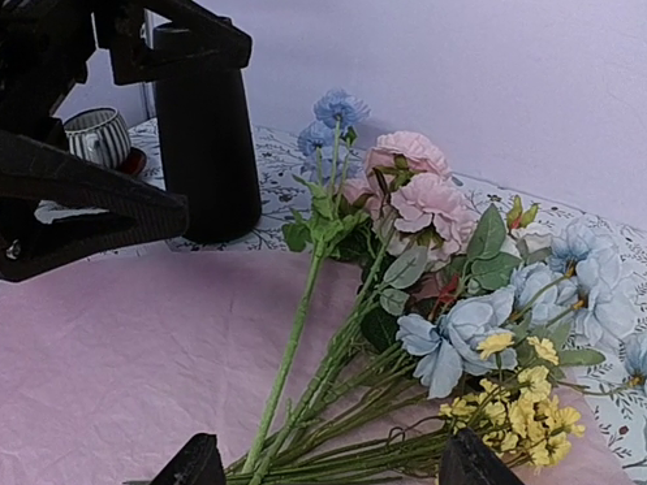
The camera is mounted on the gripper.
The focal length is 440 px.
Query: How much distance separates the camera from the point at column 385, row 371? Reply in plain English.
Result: 29.0 centimeters, roughly.
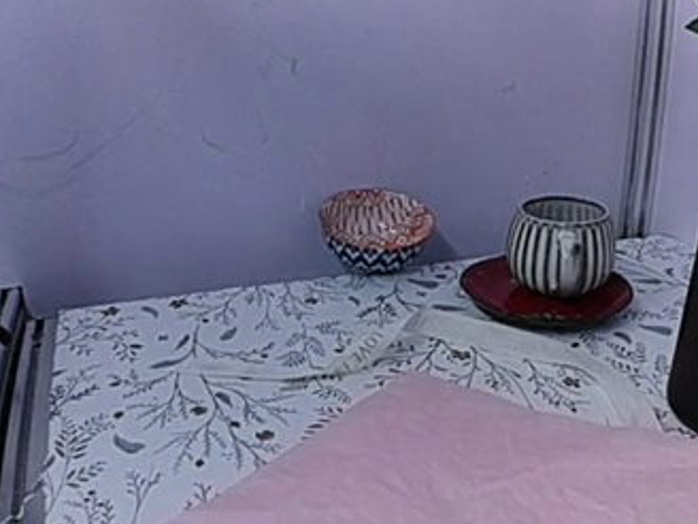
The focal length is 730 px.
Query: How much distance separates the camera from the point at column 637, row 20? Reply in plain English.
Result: 80.3 centimeters, roughly.
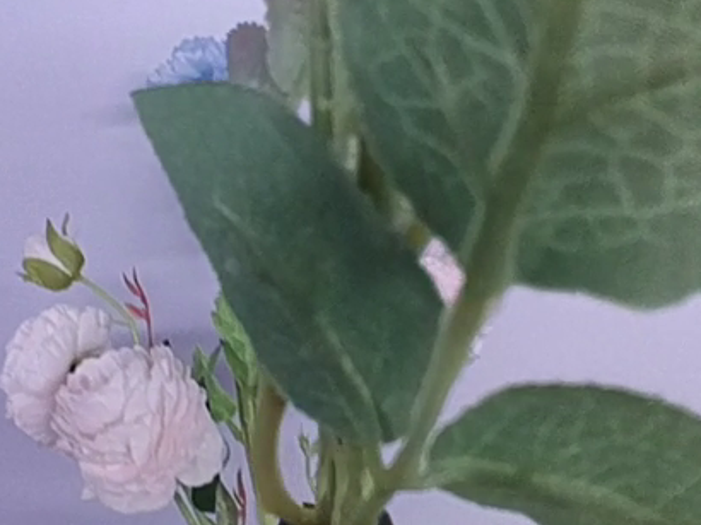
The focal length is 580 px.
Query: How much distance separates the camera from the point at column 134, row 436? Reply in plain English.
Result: 21.1 centimeters, roughly.
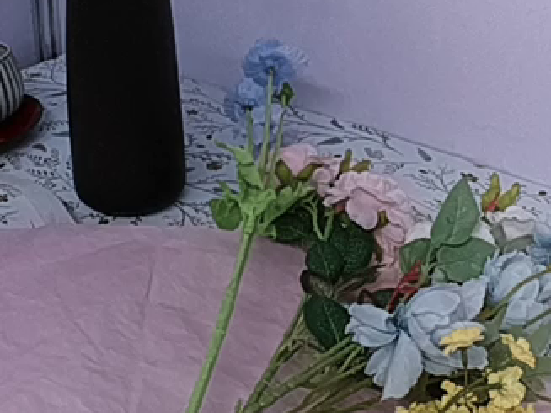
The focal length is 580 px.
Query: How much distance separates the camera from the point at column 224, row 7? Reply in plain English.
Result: 66.2 centimeters, roughly.
